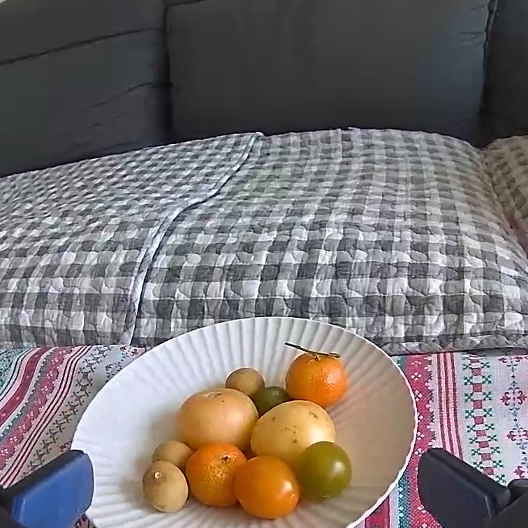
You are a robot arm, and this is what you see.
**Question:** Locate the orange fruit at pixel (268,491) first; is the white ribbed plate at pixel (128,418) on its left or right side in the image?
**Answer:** left

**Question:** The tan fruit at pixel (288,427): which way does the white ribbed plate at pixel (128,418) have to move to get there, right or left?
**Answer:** right

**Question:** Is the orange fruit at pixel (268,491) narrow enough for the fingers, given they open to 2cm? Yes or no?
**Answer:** No.

